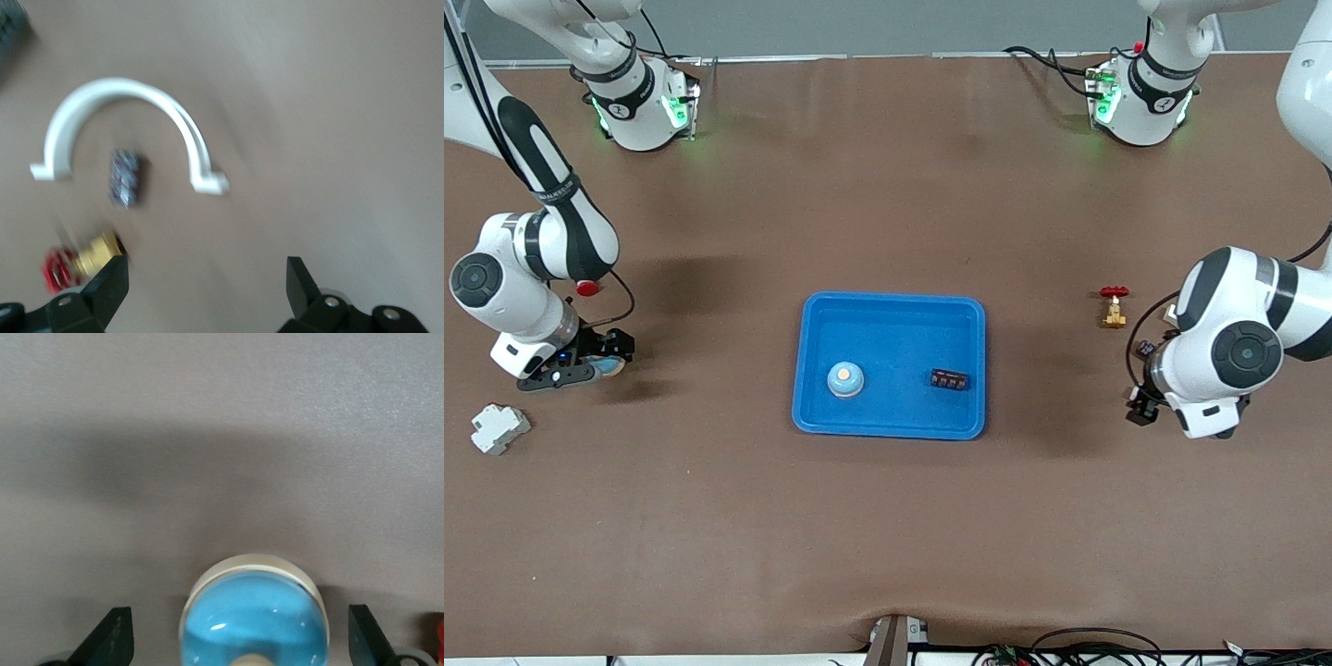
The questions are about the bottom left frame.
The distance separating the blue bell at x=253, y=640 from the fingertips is 0.04 metres.
